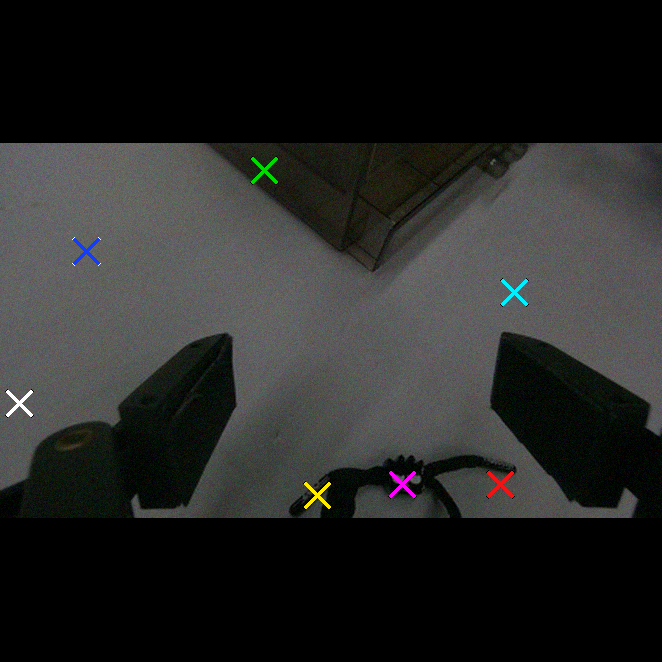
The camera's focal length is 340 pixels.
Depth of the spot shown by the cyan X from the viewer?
Approximately 17.8 centimeters.
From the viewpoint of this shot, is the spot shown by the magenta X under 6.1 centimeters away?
No.
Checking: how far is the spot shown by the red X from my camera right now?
Approximately 13.5 centimeters.
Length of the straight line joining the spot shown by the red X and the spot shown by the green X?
Approximately 17.6 centimeters.
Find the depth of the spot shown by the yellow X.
Approximately 12.2 centimeters.
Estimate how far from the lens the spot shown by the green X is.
Approximately 16.6 centimeters.
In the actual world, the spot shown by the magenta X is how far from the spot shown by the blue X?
Approximately 16.6 centimeters.
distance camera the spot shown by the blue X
Approximately 15.1 centimeters.
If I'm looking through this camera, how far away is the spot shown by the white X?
Approximately 12.1 centimeters.
